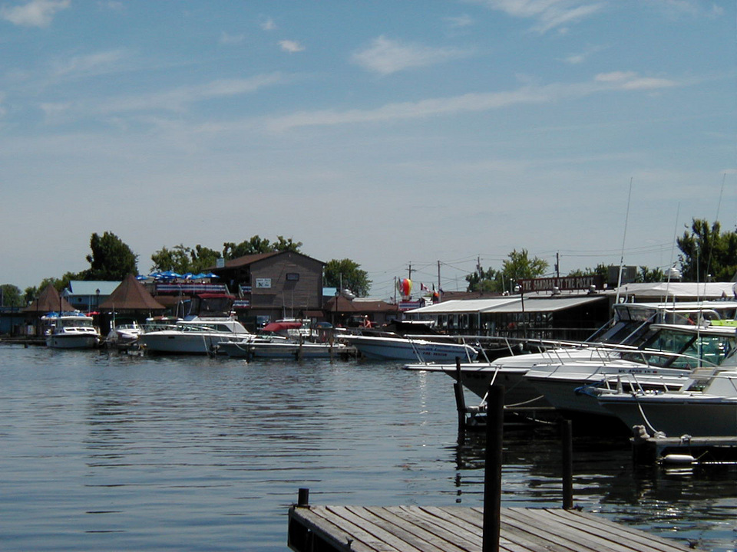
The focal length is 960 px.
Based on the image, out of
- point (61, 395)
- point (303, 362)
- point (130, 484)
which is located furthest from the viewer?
point (303, 362)

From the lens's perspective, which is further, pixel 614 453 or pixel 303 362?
pixel 303 362

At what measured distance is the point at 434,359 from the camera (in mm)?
56344

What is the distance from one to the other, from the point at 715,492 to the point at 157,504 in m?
9.36

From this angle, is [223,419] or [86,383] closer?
[223,419]

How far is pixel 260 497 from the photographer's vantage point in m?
15.9

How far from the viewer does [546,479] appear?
58.2 feet

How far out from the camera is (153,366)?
57.6 metres

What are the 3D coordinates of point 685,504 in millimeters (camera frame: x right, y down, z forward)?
(5127, 3688, 15539)

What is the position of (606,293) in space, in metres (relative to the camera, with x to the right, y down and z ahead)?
(14.75, 1.07, 59.53)

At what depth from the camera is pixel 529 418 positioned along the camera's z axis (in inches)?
988

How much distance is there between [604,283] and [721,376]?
49.1 meters

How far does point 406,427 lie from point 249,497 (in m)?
10.6

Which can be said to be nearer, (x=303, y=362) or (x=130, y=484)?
(x=130, y=484)

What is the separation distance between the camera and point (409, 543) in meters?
9.66

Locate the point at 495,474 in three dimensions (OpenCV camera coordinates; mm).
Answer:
(1137, 1776, 8609)

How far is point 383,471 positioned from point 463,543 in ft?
29.5

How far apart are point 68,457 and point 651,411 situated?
1214 centimetres

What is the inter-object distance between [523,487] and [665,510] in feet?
8.71

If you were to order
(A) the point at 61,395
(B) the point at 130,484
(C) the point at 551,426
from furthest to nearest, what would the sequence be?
(A) the point at 61,395 → (C) the point at 551,426 → (B) the point at 130,484

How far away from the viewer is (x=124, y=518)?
47.2 ft

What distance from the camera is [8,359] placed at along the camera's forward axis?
67.4 meters

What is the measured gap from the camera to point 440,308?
68562 millimetres
